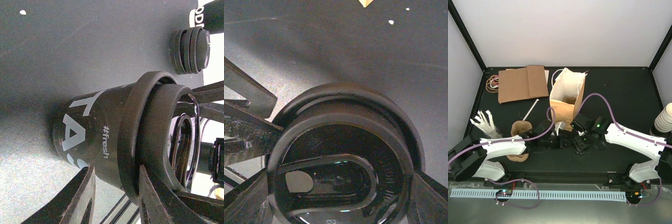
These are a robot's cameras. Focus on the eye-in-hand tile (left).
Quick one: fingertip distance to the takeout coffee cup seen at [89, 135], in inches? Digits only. 1.3
